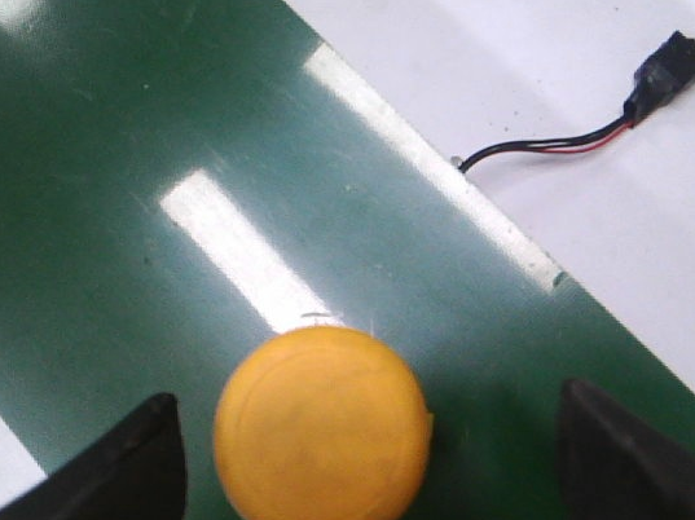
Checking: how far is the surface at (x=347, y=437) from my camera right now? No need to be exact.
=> about 11 cm
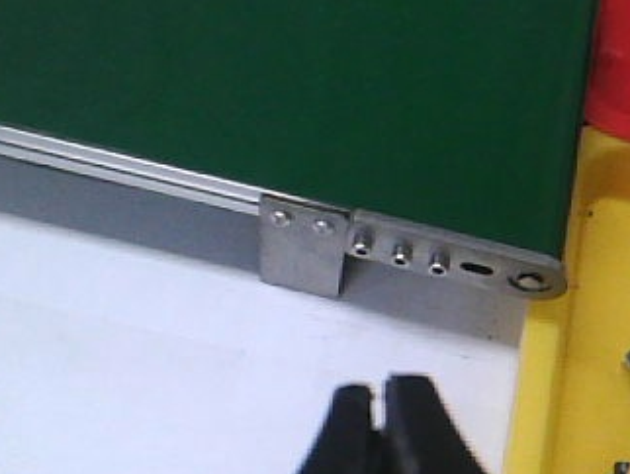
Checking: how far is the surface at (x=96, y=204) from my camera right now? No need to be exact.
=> about 42 cm
